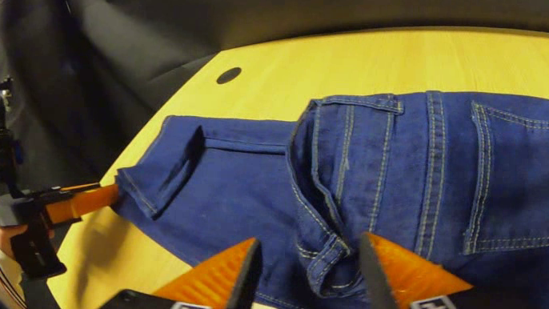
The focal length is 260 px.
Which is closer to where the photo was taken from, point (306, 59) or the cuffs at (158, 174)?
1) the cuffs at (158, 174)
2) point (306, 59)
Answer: 1
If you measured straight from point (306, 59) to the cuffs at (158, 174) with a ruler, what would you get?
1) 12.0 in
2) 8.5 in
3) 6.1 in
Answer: 1
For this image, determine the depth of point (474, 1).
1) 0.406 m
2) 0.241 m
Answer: 2
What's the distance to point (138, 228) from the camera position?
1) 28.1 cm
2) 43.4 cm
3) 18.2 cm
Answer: 1
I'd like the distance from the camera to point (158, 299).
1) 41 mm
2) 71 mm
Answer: 2
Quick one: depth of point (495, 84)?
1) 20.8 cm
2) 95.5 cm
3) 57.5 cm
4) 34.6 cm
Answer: 1
